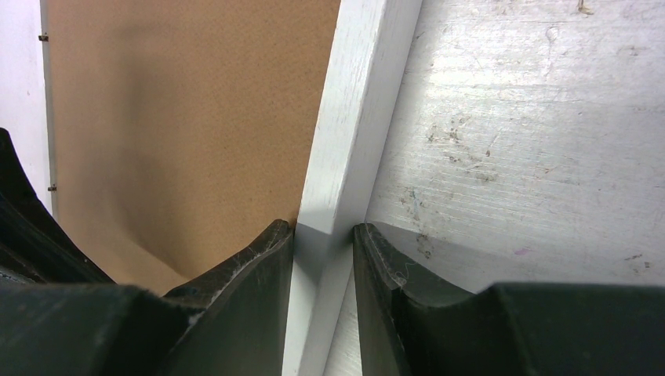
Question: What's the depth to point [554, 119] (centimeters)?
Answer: 10.5 cm

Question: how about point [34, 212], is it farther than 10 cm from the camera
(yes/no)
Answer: yes

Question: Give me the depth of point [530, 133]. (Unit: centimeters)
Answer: 11.0 cm

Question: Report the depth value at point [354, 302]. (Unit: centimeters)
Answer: 15.8 cm

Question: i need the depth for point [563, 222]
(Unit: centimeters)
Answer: 10.7 cm

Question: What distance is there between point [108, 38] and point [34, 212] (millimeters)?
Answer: 129 mm

